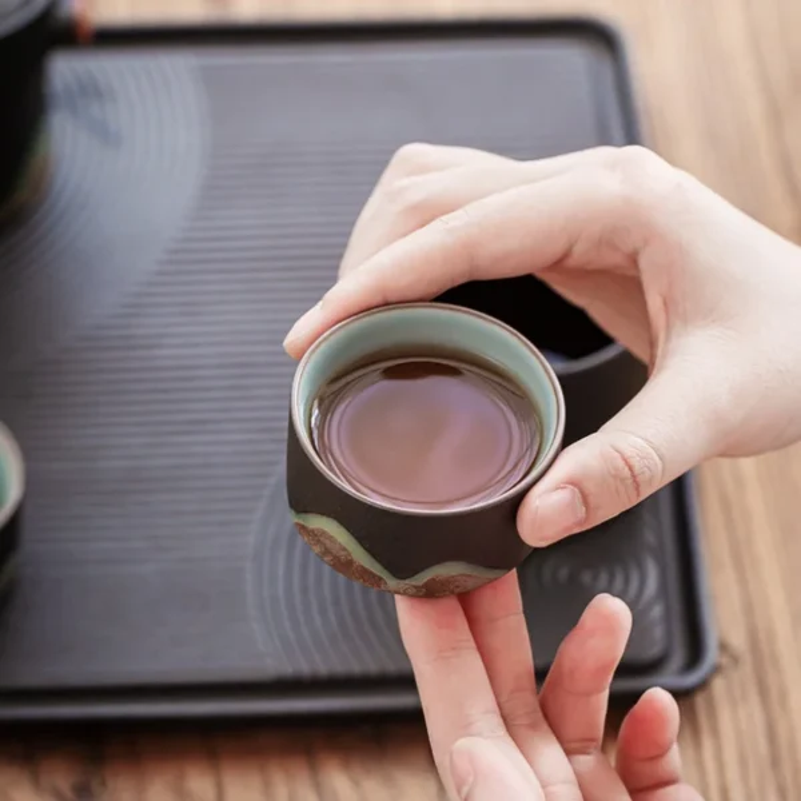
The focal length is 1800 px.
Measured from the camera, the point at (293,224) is 625 mm away.
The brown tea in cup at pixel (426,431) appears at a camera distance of 446 mm.
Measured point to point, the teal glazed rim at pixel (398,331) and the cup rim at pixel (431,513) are 67 mm apart.
